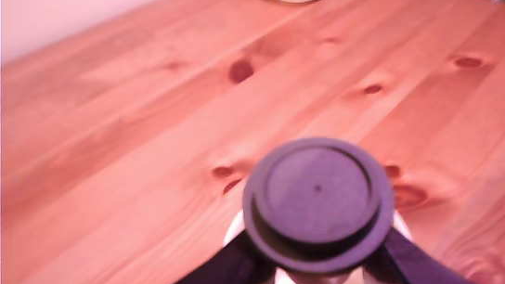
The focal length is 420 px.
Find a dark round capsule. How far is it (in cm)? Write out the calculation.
Location: (316, 203)
Opposite edges: (242, 206), (394, 206)
Size in the image = 394 - 242 = 152 px
Actual size ≈ 3.5 cm
Distance = focal length × actual size / size in the image = 420 × 3.5 / 152 = 9.7 cm
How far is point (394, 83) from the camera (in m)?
0.407
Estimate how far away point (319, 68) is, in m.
0.432
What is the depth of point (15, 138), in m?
0.366
